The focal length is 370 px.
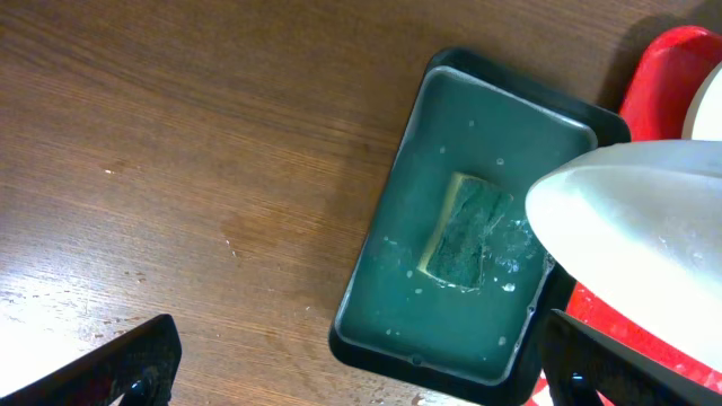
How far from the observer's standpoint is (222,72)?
1.015 feet

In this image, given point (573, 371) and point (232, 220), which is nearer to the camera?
point (573, 371)

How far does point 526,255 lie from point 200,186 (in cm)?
30.1

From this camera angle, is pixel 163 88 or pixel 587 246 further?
pixel 163 88

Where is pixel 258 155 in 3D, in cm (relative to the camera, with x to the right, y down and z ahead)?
(-9.0, -4.2, 31.7)

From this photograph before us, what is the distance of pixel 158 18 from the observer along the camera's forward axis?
0.988ft

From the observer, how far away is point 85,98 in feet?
0.983

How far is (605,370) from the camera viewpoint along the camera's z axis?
7.1cm

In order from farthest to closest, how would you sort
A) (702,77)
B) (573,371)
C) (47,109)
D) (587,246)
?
(702,77) → (47,109) → (587,246) → (573,371)

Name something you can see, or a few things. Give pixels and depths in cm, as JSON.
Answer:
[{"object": "red tray", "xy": [666, 56], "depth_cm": 34.5}, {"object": "small dark green tray", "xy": [452, 214], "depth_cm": 33.1}]

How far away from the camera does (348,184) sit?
12.84 inches

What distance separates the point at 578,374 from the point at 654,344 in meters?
0.391

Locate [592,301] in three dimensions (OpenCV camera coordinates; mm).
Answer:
(225, 96, 354)

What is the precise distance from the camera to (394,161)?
0.318 metres

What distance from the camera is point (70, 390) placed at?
0.062 m

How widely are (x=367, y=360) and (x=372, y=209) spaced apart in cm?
13.4

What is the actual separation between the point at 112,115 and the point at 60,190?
76mm

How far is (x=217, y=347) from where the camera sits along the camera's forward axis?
325 mm
